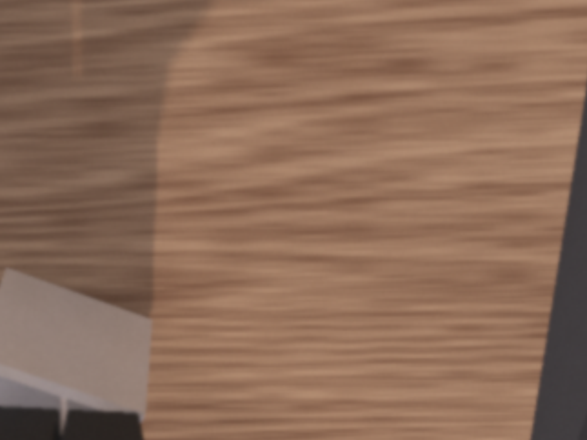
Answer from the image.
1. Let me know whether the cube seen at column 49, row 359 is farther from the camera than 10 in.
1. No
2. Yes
1.
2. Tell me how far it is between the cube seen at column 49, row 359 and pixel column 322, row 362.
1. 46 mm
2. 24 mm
1.
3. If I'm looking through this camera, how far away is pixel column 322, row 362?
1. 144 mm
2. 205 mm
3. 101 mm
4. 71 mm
1.
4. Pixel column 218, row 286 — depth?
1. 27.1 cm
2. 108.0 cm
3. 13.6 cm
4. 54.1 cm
3.
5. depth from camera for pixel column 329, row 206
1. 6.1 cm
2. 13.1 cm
2.
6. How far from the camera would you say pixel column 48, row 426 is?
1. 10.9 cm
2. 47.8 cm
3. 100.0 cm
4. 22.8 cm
1.
